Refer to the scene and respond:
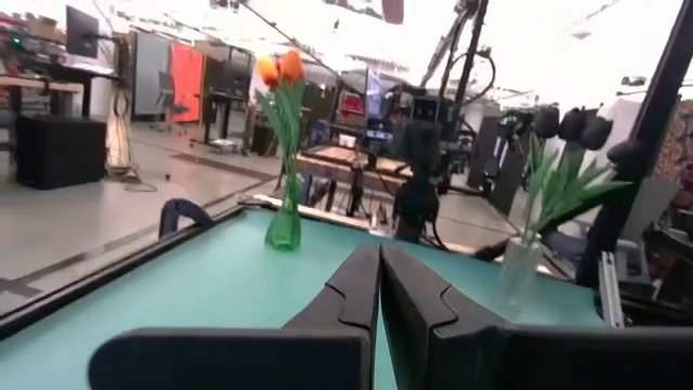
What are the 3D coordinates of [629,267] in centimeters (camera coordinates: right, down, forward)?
(181.3, 44.6, 223.8)

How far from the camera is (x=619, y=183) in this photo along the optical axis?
20.86 inches

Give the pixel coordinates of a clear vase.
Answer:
(520, 272)

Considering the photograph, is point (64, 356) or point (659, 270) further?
point (659, 270)

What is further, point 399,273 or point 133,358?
point 399,273

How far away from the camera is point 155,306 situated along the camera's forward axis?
399 mm

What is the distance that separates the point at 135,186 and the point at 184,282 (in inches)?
138.09

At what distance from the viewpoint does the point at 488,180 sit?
6.053ft

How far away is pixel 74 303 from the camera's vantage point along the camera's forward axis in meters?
0.371

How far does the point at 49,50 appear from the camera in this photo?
10.854 feet

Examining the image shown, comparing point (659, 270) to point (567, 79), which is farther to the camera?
point (567, 79)

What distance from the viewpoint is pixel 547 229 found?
60.2 cm

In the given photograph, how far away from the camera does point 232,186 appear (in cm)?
414.8

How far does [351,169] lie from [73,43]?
3.548 metres

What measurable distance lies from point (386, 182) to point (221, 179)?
3.164 m

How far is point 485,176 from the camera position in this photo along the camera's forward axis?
6.119 feet

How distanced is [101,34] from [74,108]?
908 millimetres

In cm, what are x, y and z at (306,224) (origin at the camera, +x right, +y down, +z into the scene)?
(-9.1, 5.8, 76.8)
